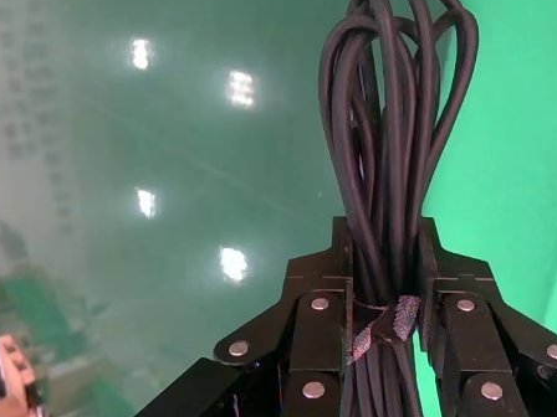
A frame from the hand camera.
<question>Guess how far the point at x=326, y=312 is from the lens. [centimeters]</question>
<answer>11.5 centimeters</answer>
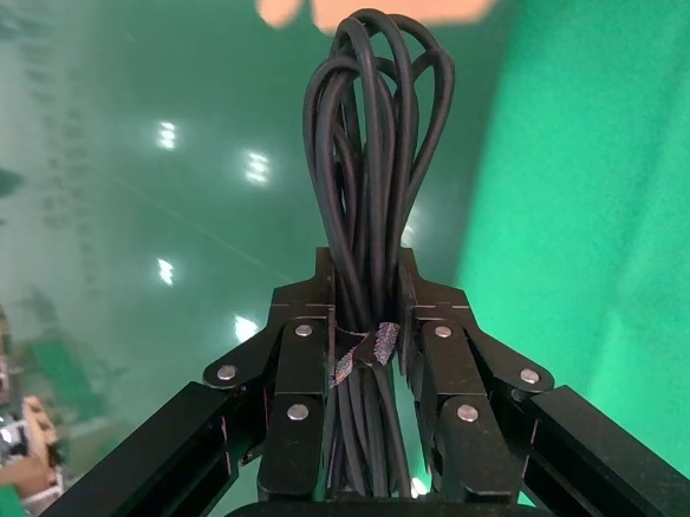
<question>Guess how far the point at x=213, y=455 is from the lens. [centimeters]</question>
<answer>9.8 centimeters</answer>
